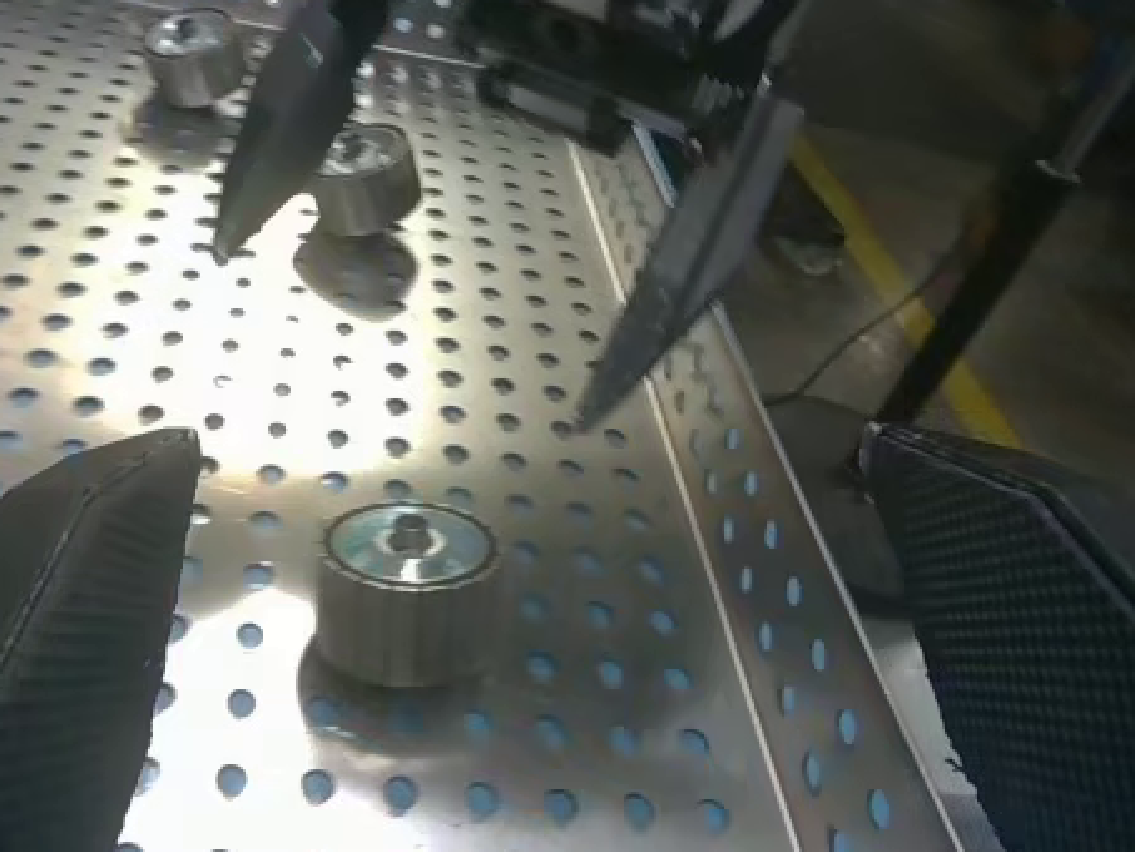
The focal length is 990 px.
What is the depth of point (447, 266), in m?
0.322
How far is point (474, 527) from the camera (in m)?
0.212
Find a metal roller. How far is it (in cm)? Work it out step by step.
Location: (409, 607)
Endpoints: (316, 595), (497, 595)
Span in the image = 497 - 316 = 181 px
Actual span ≈ 3.7 cm
Depth = focal length × actual span / span in the image = 990 × 3.7 / 181 = 20.2 cm
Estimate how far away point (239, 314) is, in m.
0.285
